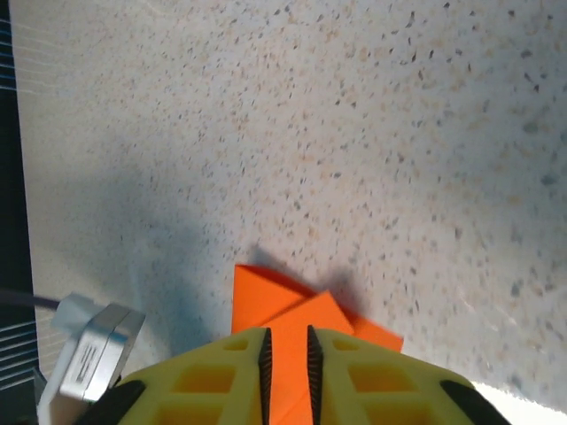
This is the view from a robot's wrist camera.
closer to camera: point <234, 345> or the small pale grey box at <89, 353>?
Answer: point <234, 345>
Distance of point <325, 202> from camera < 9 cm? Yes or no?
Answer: no
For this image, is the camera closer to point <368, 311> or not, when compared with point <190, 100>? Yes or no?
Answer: yes
